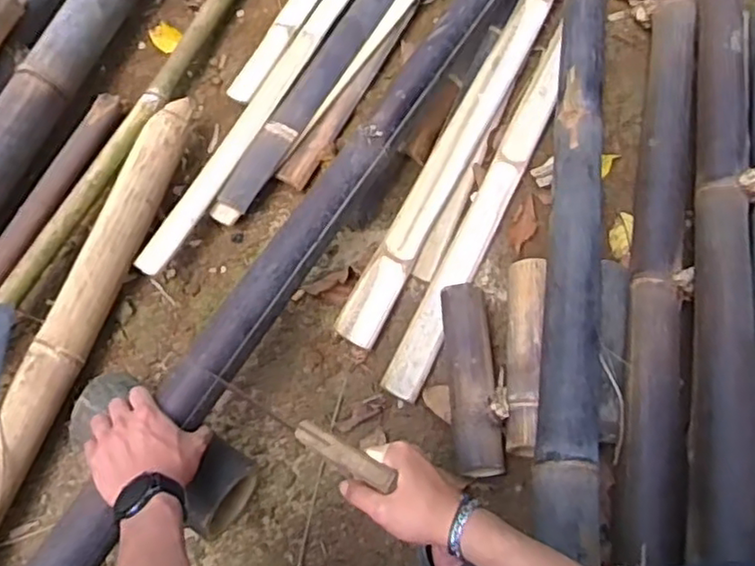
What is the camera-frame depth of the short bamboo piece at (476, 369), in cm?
81.1
